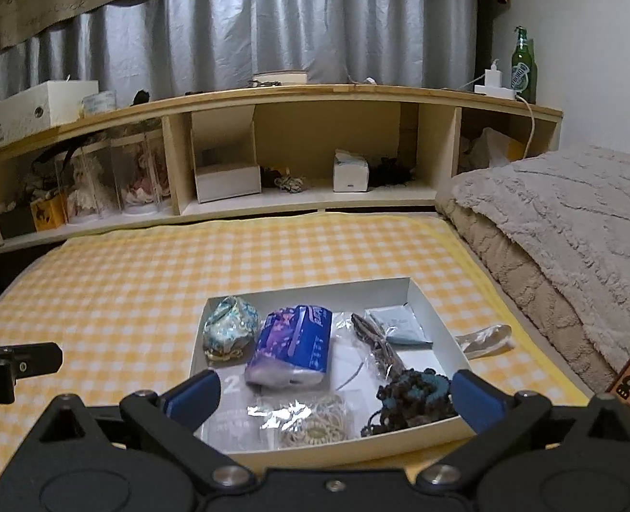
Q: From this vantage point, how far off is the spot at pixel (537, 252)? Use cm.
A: 49.8 cm
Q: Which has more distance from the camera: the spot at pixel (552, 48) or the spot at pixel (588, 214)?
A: the spot at pixel (552, 48)
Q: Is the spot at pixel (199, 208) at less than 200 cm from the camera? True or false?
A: true
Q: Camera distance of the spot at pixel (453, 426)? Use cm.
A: 30.3 cm
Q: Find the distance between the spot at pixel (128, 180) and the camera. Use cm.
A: 88.4 cm
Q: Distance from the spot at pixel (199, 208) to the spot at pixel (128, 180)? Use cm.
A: 25.2 cm
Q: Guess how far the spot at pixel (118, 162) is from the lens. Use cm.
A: 86.6 cm
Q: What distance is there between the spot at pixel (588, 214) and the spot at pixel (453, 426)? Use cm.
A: 40.1 cm
